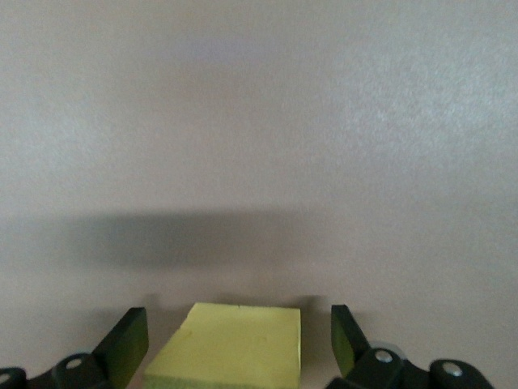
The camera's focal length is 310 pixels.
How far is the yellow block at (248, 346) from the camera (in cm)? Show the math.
True span ~ 5.8 cm
Edges: (164, 346), (300, 346)
Span in pixels = 300 - 164 = 136 px
Distance from the camera = focal length * true span / span in pixels = 310 * 5.8 / 136 = 13.2 cm
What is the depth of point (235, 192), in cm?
16.7
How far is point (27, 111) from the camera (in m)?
0.181
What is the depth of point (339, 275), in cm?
16.3
